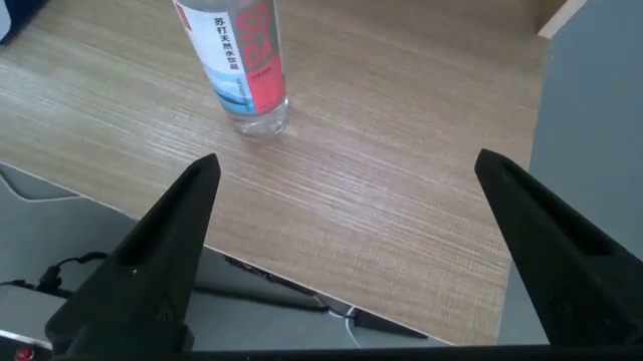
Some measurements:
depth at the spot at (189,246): 9.5 centimetres
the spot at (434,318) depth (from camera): 27.6 centimetres
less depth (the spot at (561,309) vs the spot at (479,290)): the spot at (561,309)
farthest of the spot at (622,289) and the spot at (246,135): the spot at (246,135)
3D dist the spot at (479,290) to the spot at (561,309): 22.9 centimetres
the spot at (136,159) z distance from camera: 30.4 centimetres
